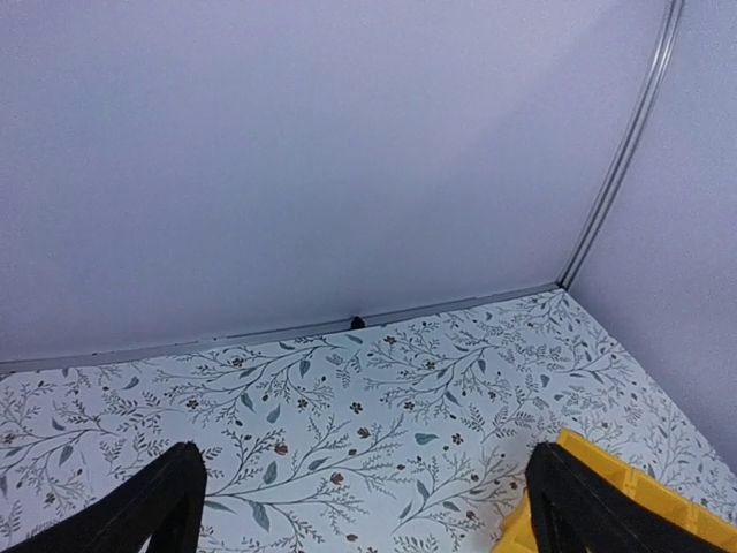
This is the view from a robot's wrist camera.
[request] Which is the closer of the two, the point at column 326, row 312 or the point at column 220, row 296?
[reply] point at column 220, row 296
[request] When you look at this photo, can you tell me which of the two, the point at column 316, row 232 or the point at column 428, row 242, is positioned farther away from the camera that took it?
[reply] point at column 428, row 242
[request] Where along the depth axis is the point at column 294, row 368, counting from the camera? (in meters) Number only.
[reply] 0.532
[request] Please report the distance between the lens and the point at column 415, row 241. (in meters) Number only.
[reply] 0.612
